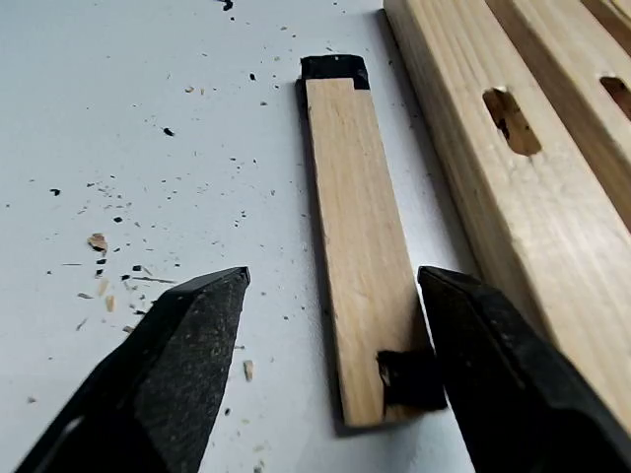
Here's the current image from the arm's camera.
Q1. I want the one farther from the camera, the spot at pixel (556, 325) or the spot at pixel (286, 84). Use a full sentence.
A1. Of the spot at pixel (556, 325) and the spot at pixel (286, 84), the one farther from the camera is the spot at pixel (286, 84).

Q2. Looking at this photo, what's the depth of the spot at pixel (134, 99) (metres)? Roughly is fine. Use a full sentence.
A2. The z-distance from the camera to the spot at pixel (134, 99) is 0.15 meters.

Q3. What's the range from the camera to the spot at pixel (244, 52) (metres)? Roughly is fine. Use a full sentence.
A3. The z-distance from the camera to the spot at pixel (244, 52) is 0.16 meters.

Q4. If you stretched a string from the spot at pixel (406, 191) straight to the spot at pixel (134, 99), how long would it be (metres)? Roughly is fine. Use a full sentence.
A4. The distance separating the spot at pixel (406, 191) and the spot at pixel (134, 99) is roughly 0.14 meters.

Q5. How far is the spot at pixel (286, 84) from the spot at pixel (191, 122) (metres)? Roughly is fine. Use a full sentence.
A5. The actual distance between the spot at pixel (286, 84) and the spot at pixel (191, 122) is close to 0.05 meters.

